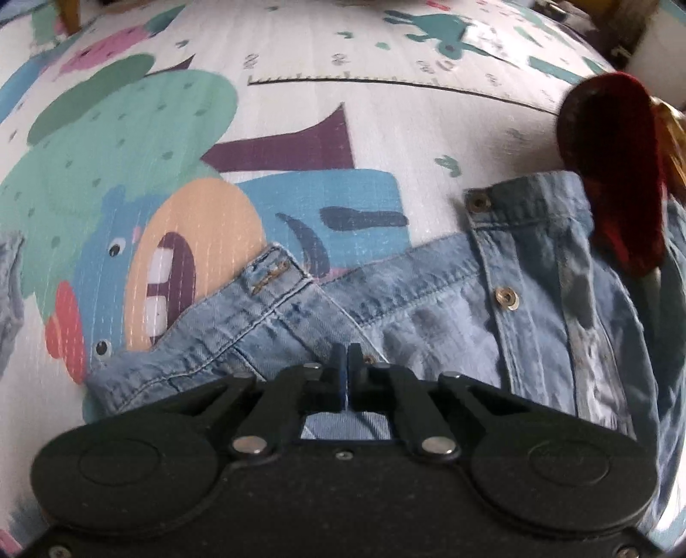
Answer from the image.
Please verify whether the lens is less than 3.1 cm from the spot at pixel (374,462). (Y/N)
N.

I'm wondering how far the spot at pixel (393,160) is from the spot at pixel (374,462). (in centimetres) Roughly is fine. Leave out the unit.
22

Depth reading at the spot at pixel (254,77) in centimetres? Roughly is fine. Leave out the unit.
27

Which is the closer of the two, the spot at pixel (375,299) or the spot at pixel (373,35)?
spot at pixel (375,299)

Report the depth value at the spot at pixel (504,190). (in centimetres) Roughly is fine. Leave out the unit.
20

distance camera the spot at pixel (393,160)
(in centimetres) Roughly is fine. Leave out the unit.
24

